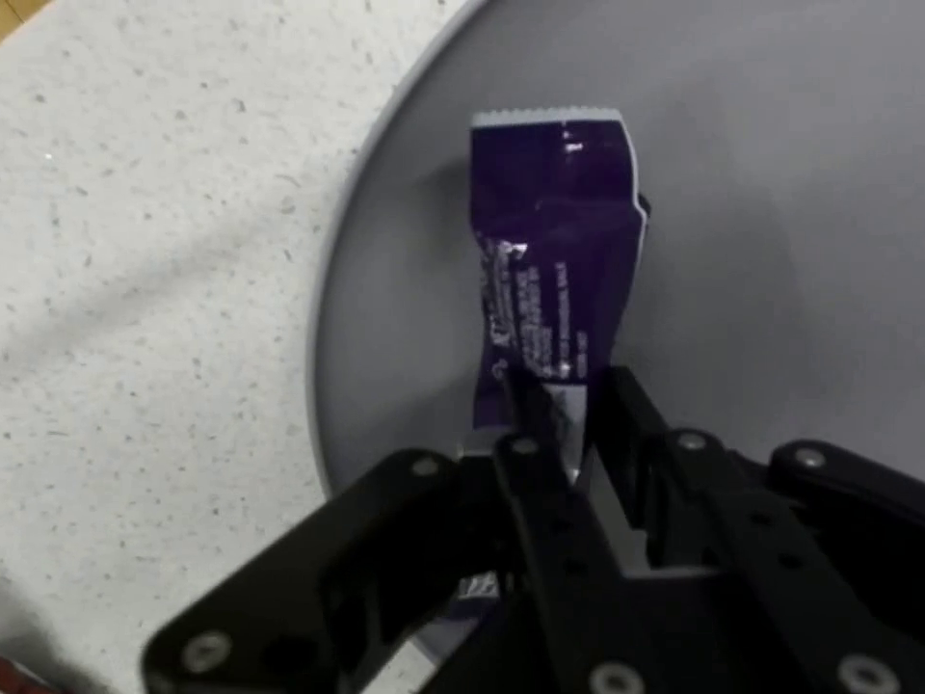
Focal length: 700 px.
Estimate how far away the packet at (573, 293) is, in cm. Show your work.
Physical span ≈ 3.0 cm
Edge pixels: (482, 293), (629, 293)
Span in pixels = 629 − 482 = 147 px
Depth = focal length × physical span ÷ span in pixels = 700 × 3.0 ÷ 147 = 14.3 cm
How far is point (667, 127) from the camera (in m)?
0.17
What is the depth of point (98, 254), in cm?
19.2
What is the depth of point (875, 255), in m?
0.17
